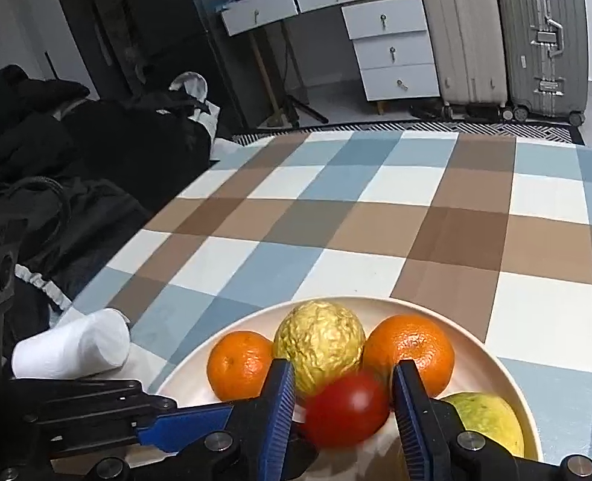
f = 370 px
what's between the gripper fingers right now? a round red fruit, maybe a tomato
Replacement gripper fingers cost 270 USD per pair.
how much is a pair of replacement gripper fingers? 270 USD
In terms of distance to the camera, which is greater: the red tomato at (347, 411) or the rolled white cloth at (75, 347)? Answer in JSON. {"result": "rolled white cloth"}
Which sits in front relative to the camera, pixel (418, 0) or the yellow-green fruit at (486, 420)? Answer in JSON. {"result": "yellow-green fruit at (486, 420)"}
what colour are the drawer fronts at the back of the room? white
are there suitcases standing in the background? Yes, there are suitcases at the back on the right.
